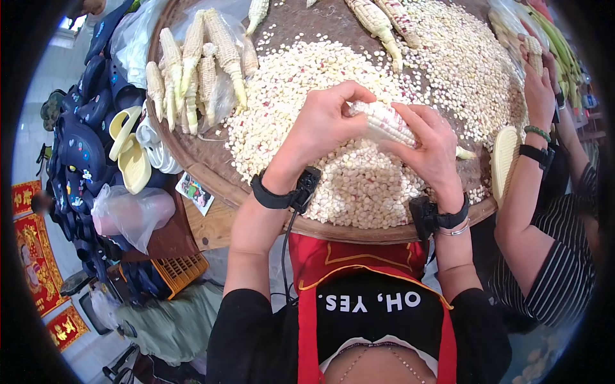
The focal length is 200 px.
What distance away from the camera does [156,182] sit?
1.335 feet

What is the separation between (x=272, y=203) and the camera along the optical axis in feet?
0.798

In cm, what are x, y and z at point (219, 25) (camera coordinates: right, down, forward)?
(-17.8, -31.5, 24.7)

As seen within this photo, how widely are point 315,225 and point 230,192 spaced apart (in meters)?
0.164

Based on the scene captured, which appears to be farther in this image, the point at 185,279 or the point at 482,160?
the point at 185,279

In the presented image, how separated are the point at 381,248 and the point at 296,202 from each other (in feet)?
0.780

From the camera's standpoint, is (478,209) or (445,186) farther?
(478,209)

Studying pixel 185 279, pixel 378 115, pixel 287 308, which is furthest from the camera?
pixel 185 279

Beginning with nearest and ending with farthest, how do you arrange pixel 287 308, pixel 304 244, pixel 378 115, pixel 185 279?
pixel 378 115 < pixel 287 308 < pixel 304 244 < pixel 185 279

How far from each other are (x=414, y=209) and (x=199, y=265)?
124.5 centimetres

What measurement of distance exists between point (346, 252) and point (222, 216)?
29.2cm

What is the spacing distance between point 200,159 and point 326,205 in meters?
0.274

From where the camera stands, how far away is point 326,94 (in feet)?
0.592

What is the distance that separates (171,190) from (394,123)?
0.531 meters

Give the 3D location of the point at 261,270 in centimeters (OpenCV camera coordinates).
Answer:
(-7.7, 12.3, 27.0)

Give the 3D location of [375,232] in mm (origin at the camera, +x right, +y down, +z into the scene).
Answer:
(110, 76, 323)

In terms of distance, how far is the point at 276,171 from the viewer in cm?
21.8

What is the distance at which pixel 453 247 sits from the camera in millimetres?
245

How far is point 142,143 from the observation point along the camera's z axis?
32.5 centimetres

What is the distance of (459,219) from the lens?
0.745 feet

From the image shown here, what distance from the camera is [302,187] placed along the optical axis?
269 mm

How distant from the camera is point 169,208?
0.401 metres

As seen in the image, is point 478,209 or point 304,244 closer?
point 478,209
